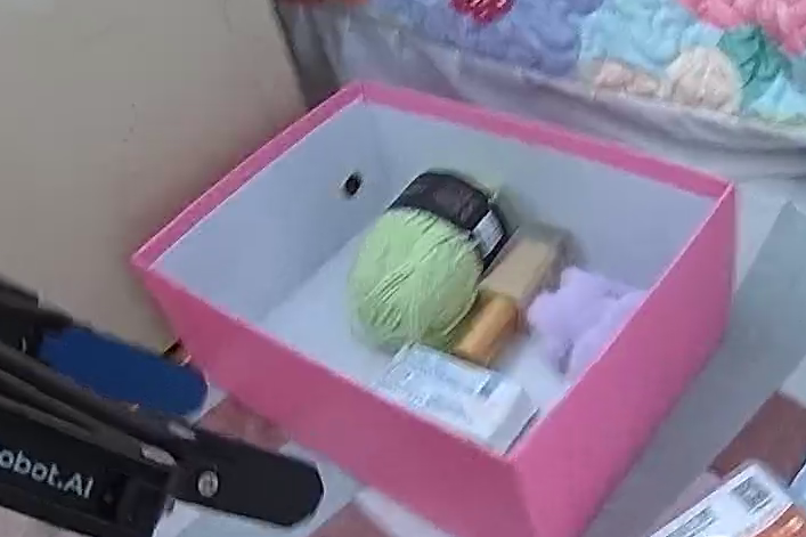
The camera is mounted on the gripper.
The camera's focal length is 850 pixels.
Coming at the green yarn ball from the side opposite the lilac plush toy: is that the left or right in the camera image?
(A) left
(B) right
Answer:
A
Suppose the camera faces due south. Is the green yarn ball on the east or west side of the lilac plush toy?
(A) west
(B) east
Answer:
B
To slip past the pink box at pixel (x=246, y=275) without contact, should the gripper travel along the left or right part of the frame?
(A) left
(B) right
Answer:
B
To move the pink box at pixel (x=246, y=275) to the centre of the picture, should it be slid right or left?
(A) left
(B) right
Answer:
B
